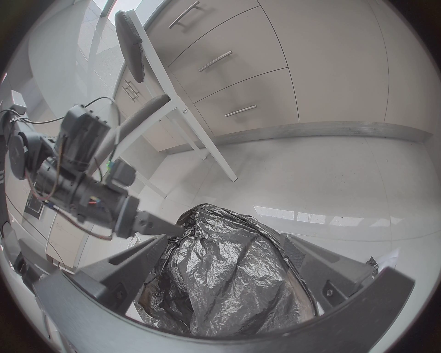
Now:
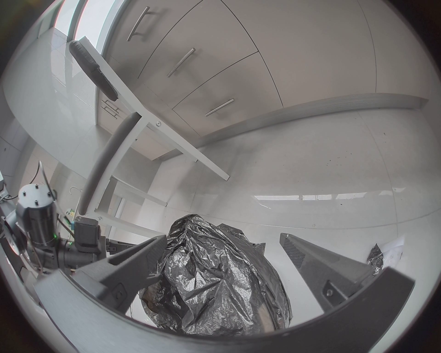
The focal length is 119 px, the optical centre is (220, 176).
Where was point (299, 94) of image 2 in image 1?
[316, 113]
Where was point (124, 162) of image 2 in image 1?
[130, 147]
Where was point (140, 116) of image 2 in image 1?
[169, 99]
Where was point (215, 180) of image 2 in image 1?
[221, 179]
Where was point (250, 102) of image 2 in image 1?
[270, 112]
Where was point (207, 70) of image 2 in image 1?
[237, 74]
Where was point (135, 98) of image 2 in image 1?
[169, 81]
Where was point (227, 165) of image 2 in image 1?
[236, 167]
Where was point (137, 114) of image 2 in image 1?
[166, 97]
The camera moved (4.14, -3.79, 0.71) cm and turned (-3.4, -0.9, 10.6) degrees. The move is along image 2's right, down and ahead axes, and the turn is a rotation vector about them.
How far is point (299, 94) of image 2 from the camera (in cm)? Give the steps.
In image 1: (316, 113)
Lens distortion: too large to triangulate
Depth ~ 31.1 cm
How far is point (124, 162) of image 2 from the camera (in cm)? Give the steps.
In image 1: (130, 147)
Lens distortion: too large to triangulate
Depth ~ 92.9 cm
